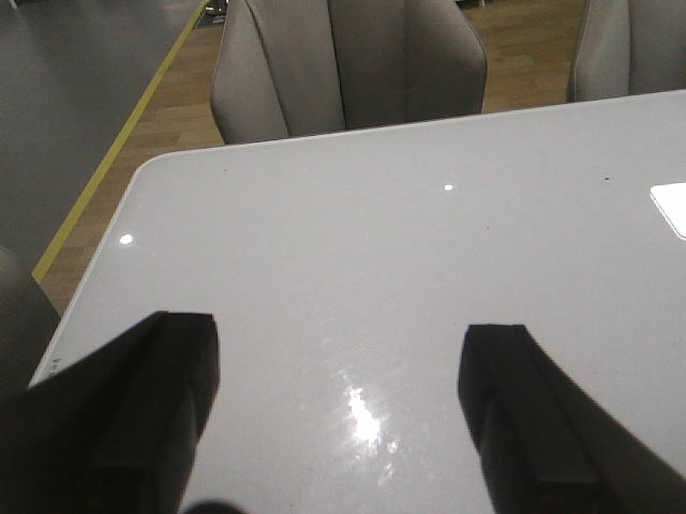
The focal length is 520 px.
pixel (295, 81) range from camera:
99 cm
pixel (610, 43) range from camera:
83 cm
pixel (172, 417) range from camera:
8 cm
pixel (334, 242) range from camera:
61 cm
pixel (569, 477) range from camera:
7 cm
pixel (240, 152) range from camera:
79 cm
